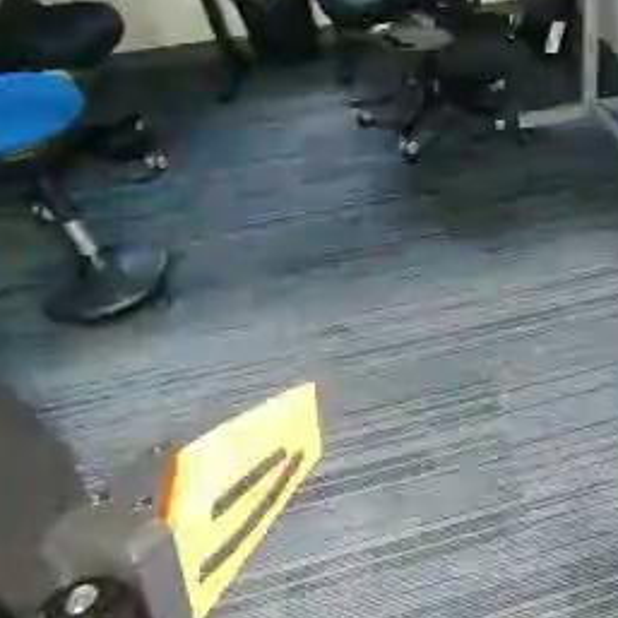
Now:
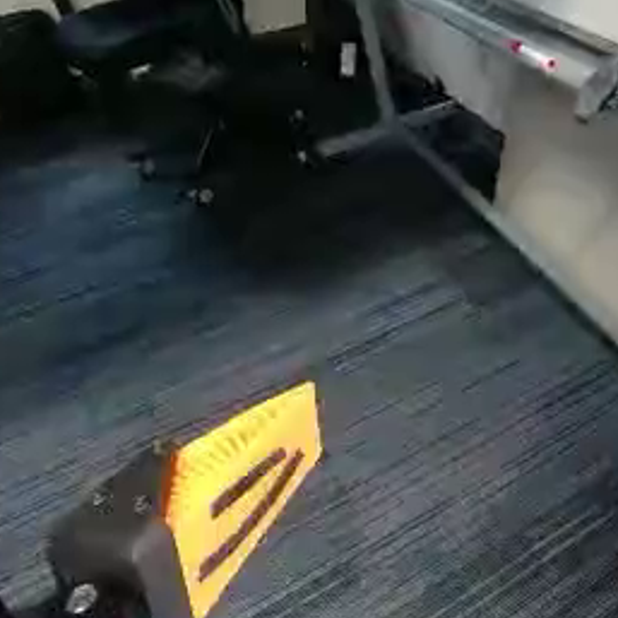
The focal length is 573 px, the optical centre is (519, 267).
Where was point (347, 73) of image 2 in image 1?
[551, 50]
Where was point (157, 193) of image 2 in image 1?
[372, 139]
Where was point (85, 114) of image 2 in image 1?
[319, 60]
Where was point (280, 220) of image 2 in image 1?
[474, 182]
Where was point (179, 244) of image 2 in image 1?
[385, 188]
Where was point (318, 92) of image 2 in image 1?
[525, 66]
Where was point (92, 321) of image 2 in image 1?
[309, 242]
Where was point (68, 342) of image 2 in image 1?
[288, 257]
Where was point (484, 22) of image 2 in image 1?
out of view
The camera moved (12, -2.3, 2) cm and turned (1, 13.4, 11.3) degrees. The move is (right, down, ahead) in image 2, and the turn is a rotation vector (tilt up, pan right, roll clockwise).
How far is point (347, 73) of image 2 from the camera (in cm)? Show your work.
In image 1: (551, 50)
Lens distortion: small
Without the rotation = (551, 50) rotated by (-1, -13.4, -11.3) degrees = (374, 68)
Disparity in x = 374 - 347 = 27 px
Pixels from centre = 374 - 519 = -145 px
Depth = (focal length * move right - pixels from centre * move ahead) / disparity = (573 * 12 - (-145) * 2) / 27 = (6876 - (-290)) / 27 = 7166 / 27 = 265.4 cm
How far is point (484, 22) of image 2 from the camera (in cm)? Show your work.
In image 1: out of view, so can't triangulate
Depth: about 114.2 cm
